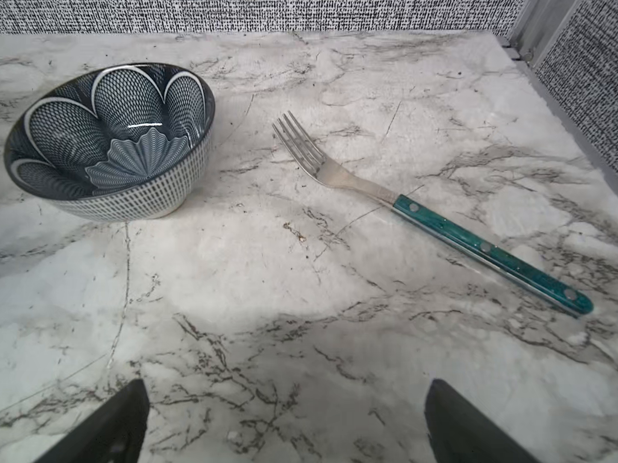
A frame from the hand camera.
| the teal-handled fork near <320, 166> left/right of gripper | right |
| sideways alignment to the bowl near <107, 147> (inches) | 5.2 to the left |
| forward gripper travel left to the bowl near <107, 147> (inches) | 5.8 |
| wrist cam up-down from the tool axis to the bowl near <107, 147> (inches) | 2.0 up |
